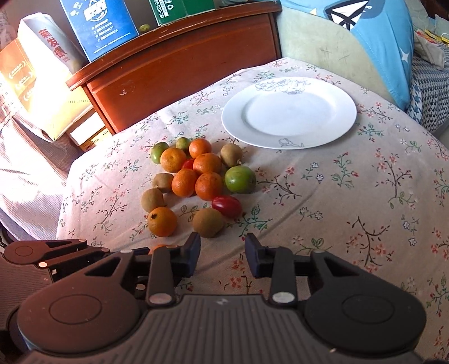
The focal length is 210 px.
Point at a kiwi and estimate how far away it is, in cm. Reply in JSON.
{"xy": [208, 222], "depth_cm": 18.8}
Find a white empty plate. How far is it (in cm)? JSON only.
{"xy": [289, 111], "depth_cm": 28.5}
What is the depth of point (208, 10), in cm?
29.4
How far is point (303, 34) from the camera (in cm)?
33.1
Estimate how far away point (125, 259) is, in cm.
7.8
